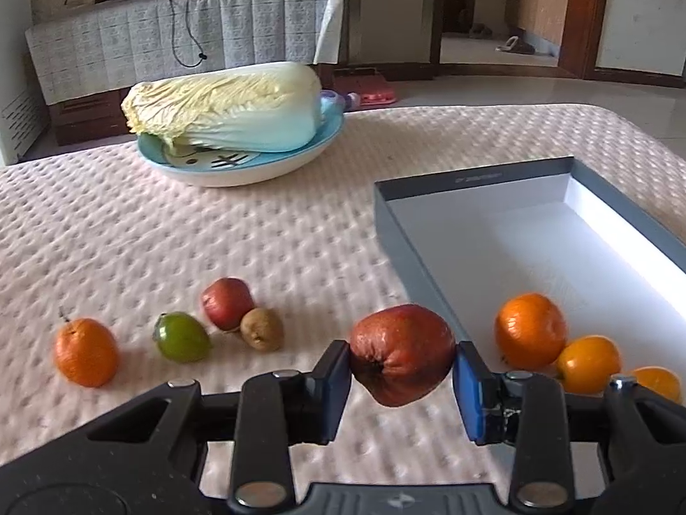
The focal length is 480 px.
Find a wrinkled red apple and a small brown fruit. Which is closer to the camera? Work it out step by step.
Wrinkled red apple: pixel (401, 363), depth ≈ 13.5 cm
Small brown fruit: pixel (261, 328), depth ≈ 24.0 cm
Comparison: 13.5 < 24.0
Closer: wrinkled red apple
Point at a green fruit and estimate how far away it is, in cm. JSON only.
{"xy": [182, 337], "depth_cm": 22.8}
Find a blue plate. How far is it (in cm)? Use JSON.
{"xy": [252, 167], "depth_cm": 35.6}
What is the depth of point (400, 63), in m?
2.132
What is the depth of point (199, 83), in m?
0.390
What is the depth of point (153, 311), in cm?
26.7
